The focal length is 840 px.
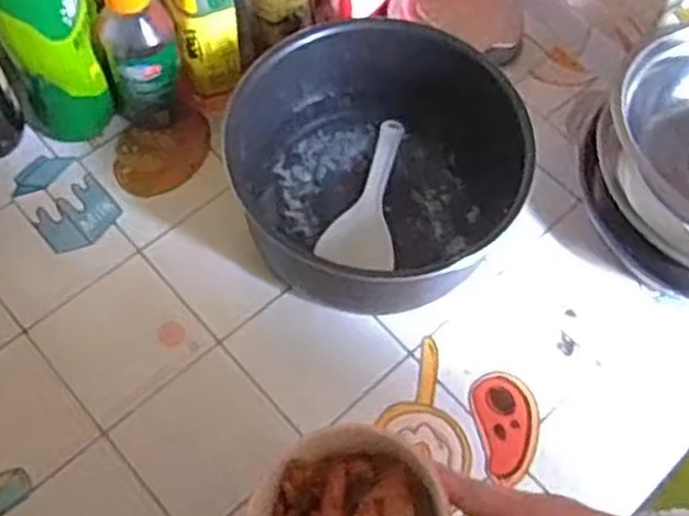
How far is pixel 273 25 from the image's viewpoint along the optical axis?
67.4 centimetres

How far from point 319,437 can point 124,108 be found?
337 millimetres

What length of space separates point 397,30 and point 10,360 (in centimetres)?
37.3

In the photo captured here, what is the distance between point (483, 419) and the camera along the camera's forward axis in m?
0.602

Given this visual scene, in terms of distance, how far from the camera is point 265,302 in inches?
24.87

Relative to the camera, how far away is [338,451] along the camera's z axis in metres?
0.491

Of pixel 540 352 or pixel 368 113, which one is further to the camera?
pixel 368 113

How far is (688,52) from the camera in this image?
591 millimetres

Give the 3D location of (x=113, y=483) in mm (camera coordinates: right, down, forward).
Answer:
(-154, 150, 577)

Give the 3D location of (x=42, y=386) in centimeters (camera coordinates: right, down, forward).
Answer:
(-21.1, 8.9, 60.0)

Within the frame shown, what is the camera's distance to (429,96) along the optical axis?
2.181ft

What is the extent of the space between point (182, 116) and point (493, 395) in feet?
1.114

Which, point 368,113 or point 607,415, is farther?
point 368,113

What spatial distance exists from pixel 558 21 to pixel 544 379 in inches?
12.81

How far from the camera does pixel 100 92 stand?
66.9 centimetres

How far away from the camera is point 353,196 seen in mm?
665

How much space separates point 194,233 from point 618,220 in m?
0.327

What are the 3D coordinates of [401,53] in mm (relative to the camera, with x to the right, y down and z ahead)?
(45, -162, 647)

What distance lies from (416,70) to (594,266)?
210mm

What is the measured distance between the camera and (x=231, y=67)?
0.663m
